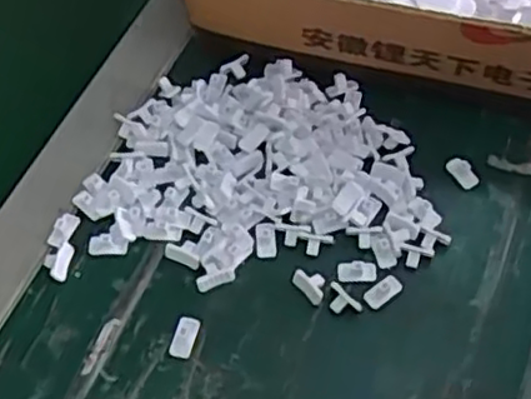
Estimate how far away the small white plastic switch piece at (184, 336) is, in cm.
40.2
